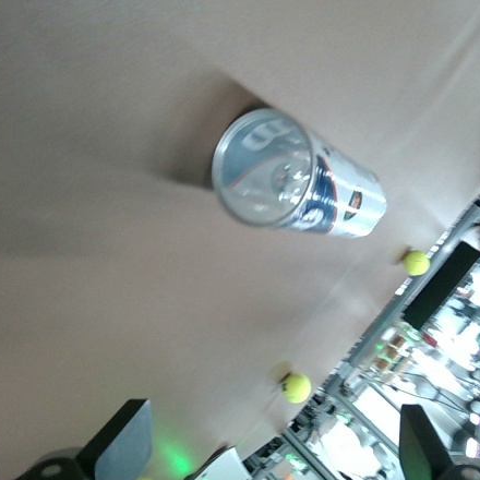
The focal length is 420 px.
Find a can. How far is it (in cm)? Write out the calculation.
Pixel: (299, 179)
Edge pixels: (267, 226), (324, 143)
Apparent size = √((324 − 267)² + (226 − 143)²) = 101 px
True size ≈ 7.3 cm
Depth = focal length × true size ÷ apparent size = 420 × 7.3 ÷ 101 = 30.4 cm
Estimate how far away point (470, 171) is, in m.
1.088
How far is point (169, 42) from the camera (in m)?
0.214
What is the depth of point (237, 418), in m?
0.889
